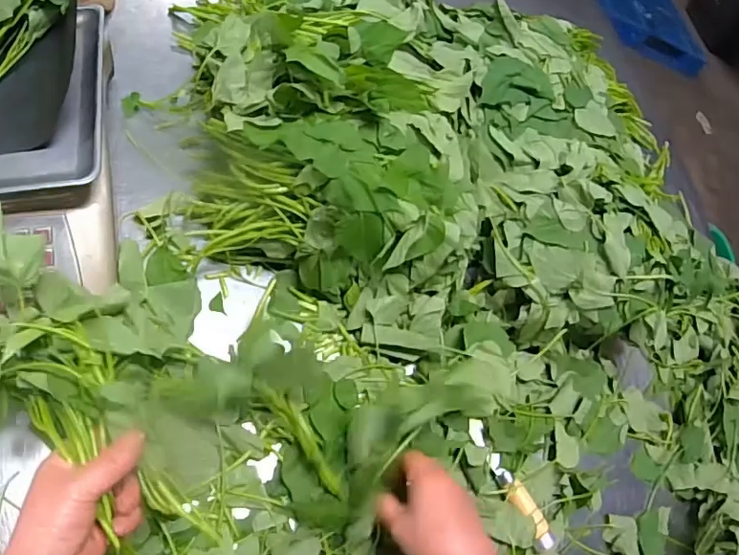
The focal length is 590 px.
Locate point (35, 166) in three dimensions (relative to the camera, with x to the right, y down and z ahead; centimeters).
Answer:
(-27.6, -10.4, 43.9)

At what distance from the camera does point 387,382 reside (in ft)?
1.84

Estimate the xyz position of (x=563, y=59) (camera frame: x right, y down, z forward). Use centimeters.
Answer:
(25.3, -27.2, 67.6)

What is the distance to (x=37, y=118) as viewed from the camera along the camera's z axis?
449mm

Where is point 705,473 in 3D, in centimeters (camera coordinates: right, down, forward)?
(44.7, 21.7, 63.6)

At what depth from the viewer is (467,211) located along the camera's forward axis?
56.0cm

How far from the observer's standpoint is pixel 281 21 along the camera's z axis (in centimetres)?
50.1

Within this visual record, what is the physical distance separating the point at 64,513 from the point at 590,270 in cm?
50.9

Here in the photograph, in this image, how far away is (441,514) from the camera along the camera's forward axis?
1.342 feet

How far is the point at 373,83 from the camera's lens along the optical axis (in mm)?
518

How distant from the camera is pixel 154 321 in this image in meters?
0.50

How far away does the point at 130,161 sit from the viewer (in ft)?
1.92

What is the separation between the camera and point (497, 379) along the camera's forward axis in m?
0.55

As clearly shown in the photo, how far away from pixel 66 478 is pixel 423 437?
32.9 centimetres
